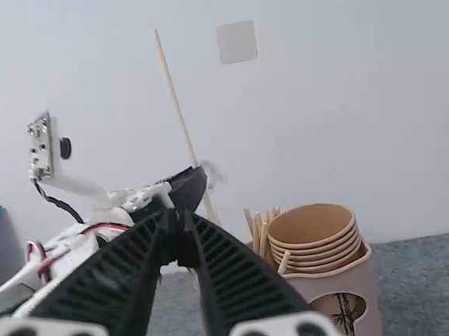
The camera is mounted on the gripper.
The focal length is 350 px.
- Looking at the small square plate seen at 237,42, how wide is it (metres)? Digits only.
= 0.056
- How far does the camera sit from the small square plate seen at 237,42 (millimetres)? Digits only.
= 509
